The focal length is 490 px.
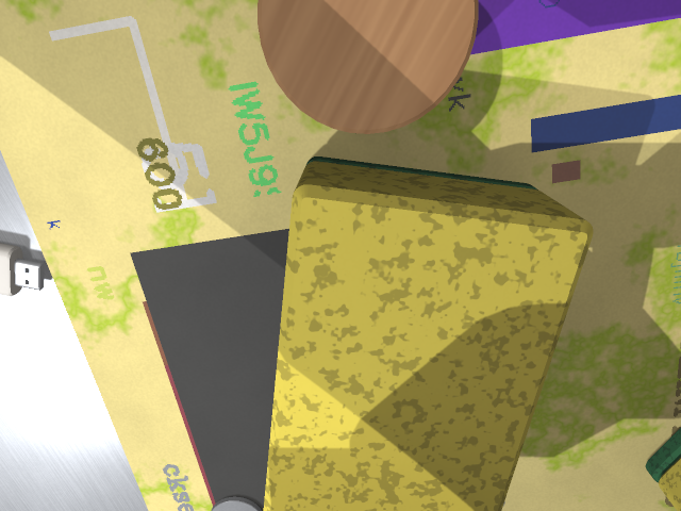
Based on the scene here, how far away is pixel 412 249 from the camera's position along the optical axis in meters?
0.095

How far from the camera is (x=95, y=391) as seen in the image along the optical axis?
0.153 metres

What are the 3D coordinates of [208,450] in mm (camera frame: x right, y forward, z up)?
(-43, 159, -64)

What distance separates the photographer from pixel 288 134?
12.2 cm

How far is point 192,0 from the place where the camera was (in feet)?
0.365

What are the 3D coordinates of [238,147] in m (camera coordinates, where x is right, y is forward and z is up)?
(-0.026, 0.123, 0.027)

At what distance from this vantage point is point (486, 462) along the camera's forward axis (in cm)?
11.4

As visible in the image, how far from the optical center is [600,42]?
0.113 metres

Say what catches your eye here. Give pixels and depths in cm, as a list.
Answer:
- sponge [414,336]: 10.2 cm
- cylinder [366,56]: 8.4 cm

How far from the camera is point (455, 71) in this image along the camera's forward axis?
8.4 cm

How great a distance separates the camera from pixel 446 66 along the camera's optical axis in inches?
3.31

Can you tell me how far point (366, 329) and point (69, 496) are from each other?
13.9 centimetres

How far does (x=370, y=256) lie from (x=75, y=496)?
14.9cm
